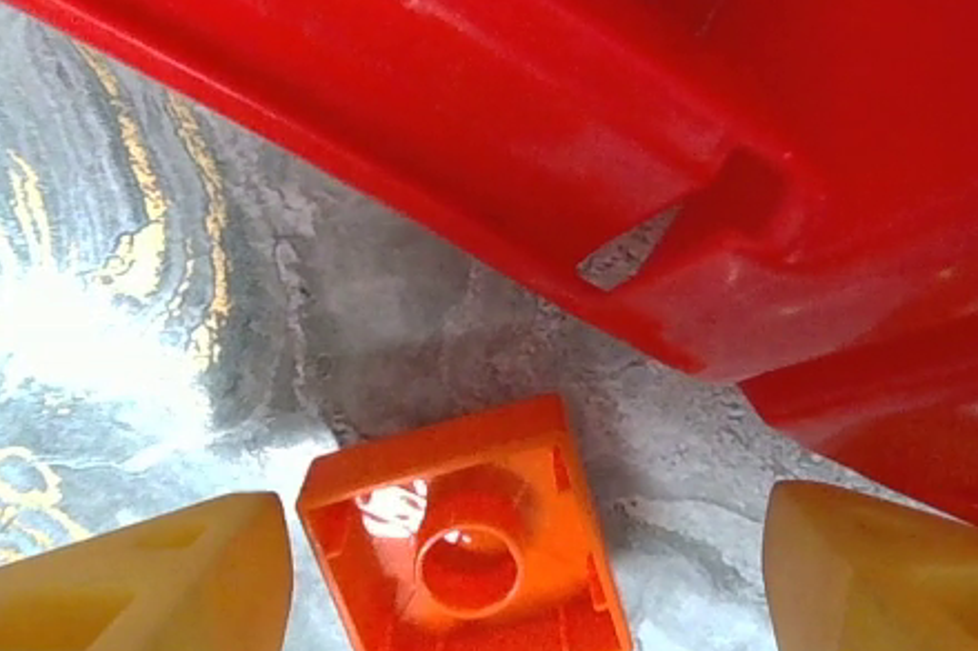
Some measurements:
- To bring the red tray at pixel 770,5 to the small orange plastic brick at pixel 454,532, is the motion to the right or to the left in the image?
= left
- From the small orange plastic brick at pixel 454,532, is the red tray at pixel 770,5 down or up in the frame?
= up
